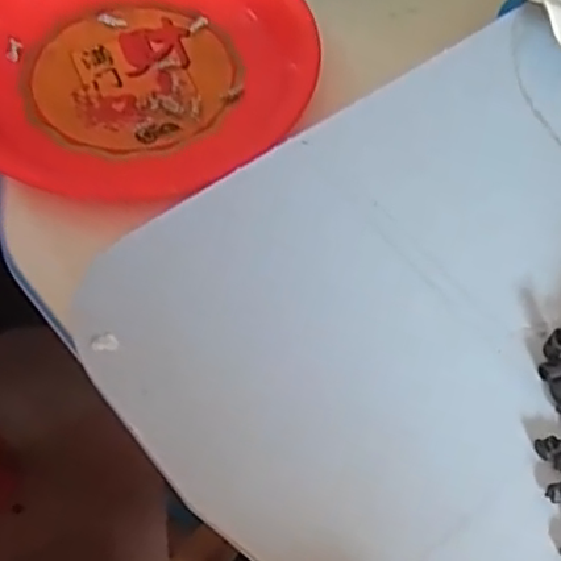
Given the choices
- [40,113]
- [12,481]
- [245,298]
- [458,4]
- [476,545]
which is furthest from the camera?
[12,481]

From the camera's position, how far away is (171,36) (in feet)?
1.795

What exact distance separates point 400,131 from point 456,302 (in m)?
0.102

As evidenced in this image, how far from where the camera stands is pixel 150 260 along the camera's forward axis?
36.9 cm

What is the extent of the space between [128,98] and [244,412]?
0.258 meters

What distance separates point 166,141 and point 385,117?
148mm

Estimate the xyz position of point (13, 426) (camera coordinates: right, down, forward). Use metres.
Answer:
(-0.312, 0.172, 0.943)

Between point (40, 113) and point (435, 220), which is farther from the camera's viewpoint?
point (40, 113)

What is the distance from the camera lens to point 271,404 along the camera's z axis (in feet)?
1.127

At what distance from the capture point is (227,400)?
0.342m

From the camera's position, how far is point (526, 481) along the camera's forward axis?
1.079 ft

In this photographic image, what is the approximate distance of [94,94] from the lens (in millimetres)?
517

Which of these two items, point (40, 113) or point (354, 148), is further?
point (40, 113)

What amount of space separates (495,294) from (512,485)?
9.4 centimetres

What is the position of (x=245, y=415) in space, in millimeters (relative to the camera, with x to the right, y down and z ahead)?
(-15, 58, 340)

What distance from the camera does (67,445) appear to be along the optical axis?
98.2cm

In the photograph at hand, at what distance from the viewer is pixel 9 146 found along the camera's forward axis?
48.3cm

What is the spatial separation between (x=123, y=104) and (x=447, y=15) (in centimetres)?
23.7

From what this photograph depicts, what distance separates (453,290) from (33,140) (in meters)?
0.271

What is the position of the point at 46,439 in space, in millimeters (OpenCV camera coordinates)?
(-282, 193, 969)

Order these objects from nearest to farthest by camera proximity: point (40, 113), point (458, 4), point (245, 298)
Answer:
point (245, 298) → point (40, 113) → point (458, 4)

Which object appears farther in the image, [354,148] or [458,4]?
[458,4]

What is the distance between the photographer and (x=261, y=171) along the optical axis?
40.1cm
